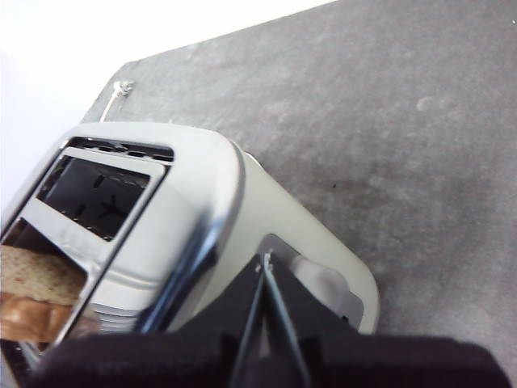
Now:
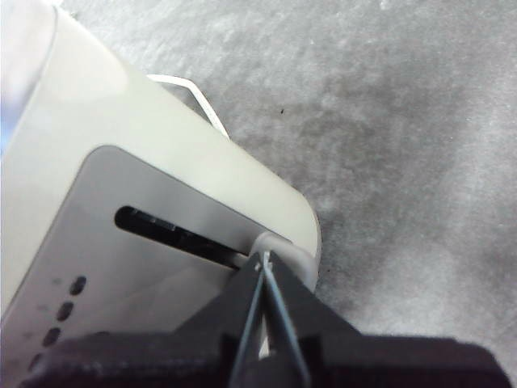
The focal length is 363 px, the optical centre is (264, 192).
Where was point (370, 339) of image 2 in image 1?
on the gripper
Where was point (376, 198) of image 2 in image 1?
[422, 265]
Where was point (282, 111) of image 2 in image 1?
[334, 186]
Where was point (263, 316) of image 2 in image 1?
on the gripper
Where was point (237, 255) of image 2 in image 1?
hidden
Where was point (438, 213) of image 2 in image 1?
[475, 281]
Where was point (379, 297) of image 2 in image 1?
hidden
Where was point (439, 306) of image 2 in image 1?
hidden
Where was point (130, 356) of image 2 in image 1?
on the gripper
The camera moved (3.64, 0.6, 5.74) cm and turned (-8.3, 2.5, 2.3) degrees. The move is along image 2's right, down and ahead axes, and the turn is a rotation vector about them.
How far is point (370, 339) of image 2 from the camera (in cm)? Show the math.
Same point in image 1: it moves with the camera, so can't triangulate
Depth by eye ≈ 5.8 cm
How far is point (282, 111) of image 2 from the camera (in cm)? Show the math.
Same point in image 1: (334, 186)
Lens distortion: small
With the camera's turn undone = (334, 186) rotated by (8.3, -2.5, -2.3) degrees = (317, 131)
Shift in x = 317 - 282 = 35 px
Pixels from centre = 317 - 264 = 53 px
Depth = (focal length · move right - pixels from centre · move ahead) / shift = (363 · 3.64 - 53 · 5.74) / 35 = (1321.32 - 304.22) / 35 = 1017.1 / 35 = 29.1 cm
